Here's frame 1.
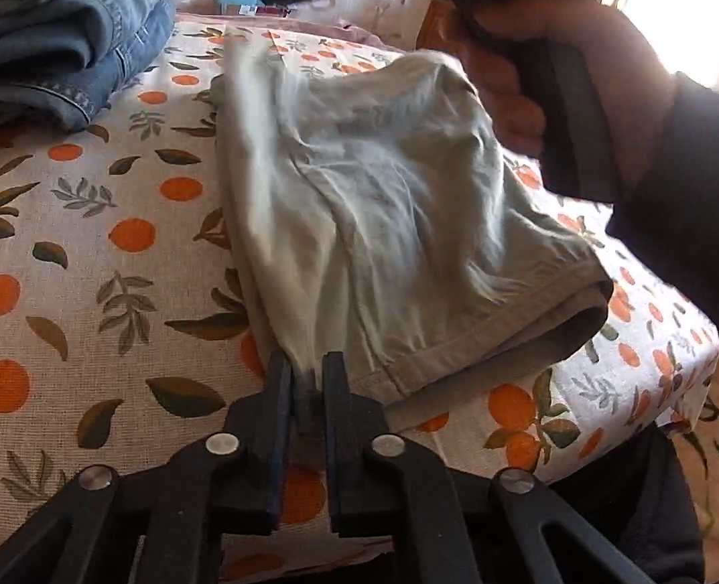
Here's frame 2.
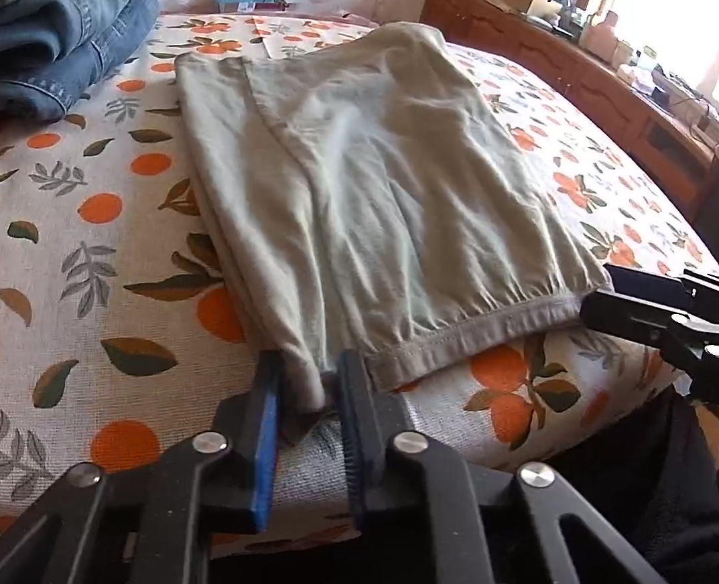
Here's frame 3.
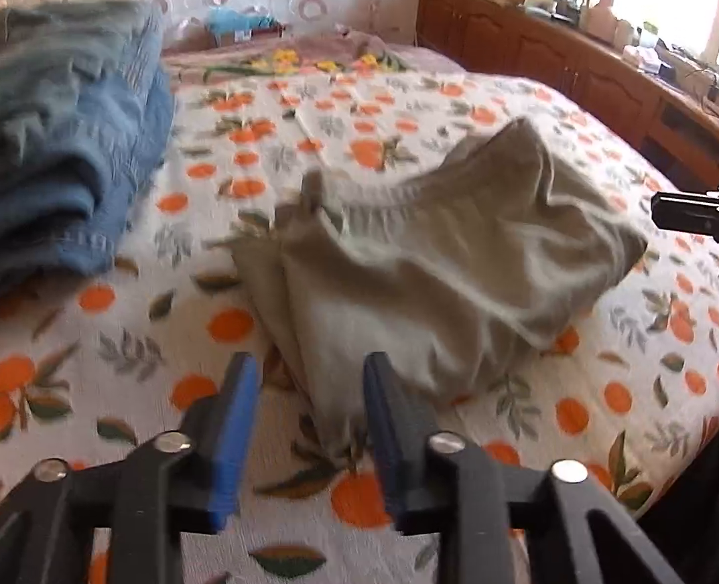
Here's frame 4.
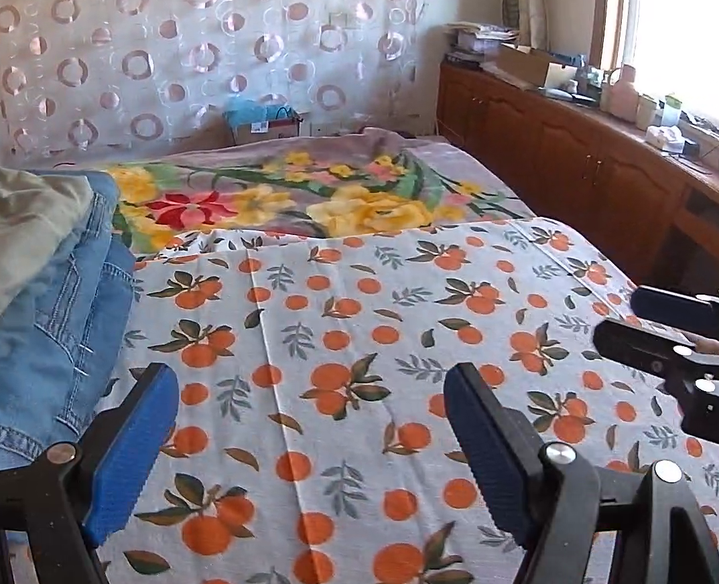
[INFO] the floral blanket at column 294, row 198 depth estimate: 1032 mm
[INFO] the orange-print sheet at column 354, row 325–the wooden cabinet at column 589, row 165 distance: 1456 mm
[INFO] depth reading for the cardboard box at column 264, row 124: 1692 mm
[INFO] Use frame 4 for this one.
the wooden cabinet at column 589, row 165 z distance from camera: 1360 mm
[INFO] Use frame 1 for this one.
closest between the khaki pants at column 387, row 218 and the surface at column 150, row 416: the surface at column 150, row 416
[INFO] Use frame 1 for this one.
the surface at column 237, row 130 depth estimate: 188 mm
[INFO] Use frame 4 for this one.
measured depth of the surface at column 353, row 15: 1667 mm
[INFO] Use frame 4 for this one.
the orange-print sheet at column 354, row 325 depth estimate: 324 mm
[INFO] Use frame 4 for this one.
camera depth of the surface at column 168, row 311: 313 mm
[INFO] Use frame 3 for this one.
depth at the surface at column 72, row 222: 161 mm
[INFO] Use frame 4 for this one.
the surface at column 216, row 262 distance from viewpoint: 370 mm
